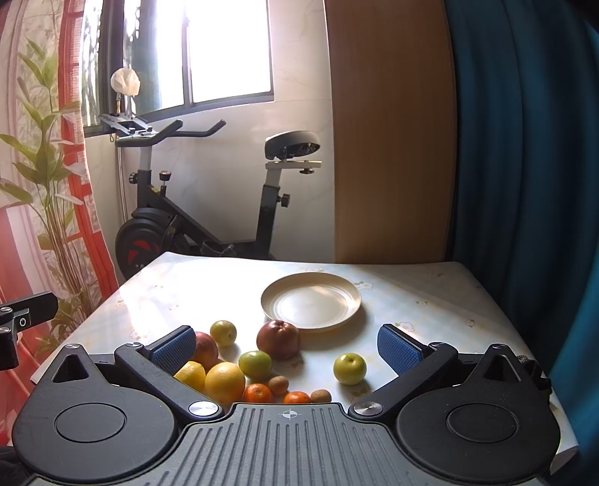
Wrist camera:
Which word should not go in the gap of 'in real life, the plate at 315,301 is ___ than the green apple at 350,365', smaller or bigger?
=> Smaller
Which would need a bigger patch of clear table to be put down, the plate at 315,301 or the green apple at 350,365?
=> The plate
